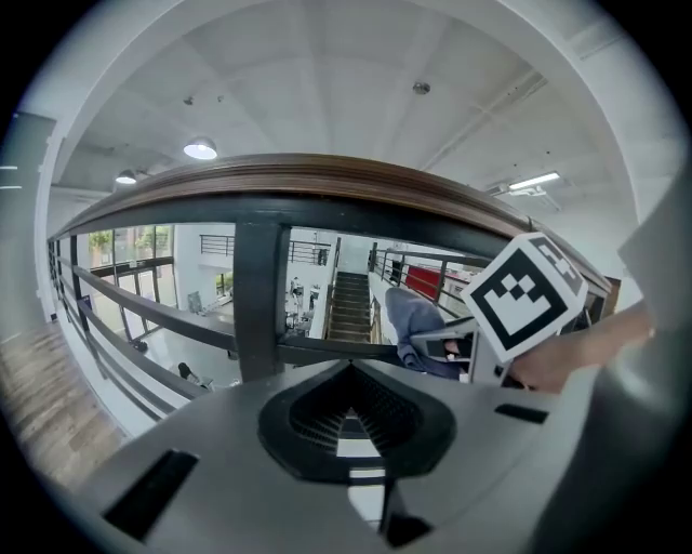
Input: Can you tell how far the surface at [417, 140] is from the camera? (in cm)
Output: The surface at [417, 140] sits about 284.2 centimetres away.
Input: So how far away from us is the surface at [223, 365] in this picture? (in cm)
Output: About 379.7 centimetres.
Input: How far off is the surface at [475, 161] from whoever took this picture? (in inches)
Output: 109.2 inches, roughly.
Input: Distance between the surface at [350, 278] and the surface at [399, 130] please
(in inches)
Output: Around 183.7 inches, point to point.
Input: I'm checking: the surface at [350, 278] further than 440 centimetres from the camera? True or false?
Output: True
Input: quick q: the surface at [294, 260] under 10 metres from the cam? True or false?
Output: True
